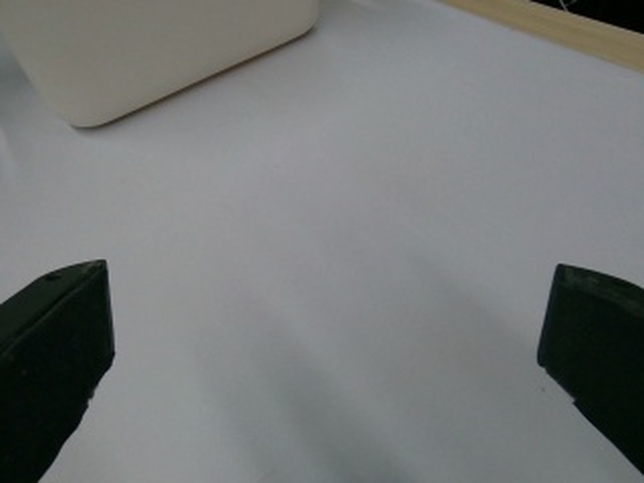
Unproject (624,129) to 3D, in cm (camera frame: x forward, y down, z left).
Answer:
(28.7, -6.9, -18.6)

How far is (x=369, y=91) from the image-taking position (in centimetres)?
33.0

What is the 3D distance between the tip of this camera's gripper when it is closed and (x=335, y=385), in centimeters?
9.3

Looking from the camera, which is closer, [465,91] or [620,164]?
[620,164]

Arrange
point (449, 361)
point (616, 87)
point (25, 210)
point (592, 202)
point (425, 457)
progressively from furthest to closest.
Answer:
point (616, 87) > point (25, 210) > point (592, 202) > point (449, 361) > point (425, 457)

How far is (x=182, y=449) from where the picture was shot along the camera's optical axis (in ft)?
0.57

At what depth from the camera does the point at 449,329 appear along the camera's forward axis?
20.2cm

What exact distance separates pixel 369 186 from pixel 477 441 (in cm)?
14.7

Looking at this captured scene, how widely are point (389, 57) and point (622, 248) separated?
22.2 cm

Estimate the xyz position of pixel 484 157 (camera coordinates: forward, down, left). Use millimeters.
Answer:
(277, -51, -98)

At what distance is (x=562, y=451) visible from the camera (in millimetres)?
168

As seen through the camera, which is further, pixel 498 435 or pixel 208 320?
pixel 208 320

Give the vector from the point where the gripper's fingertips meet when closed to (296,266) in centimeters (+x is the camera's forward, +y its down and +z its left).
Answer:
(11.6, 0.7, 1.2)

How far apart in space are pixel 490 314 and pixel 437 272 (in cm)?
3.1

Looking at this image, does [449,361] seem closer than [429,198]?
Yes

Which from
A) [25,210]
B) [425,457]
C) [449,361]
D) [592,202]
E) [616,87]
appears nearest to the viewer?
[425,457]

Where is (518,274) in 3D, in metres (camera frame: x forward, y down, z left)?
(0.220, 0.016, -0.094)

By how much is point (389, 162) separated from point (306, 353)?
0.14 m

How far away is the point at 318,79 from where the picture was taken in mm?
345

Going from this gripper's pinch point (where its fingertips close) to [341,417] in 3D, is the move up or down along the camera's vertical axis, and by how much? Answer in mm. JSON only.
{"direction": "down", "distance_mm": 65}

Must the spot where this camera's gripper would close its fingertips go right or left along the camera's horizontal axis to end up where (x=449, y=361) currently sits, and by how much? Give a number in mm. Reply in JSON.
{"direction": "right", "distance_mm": 56}

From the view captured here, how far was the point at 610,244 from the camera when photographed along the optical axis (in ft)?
0.76

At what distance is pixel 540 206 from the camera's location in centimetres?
24.9

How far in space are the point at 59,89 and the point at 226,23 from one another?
0.428ft

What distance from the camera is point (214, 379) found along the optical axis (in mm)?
191

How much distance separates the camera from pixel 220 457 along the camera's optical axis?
0.17 m

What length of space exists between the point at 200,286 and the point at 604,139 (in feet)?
0.84
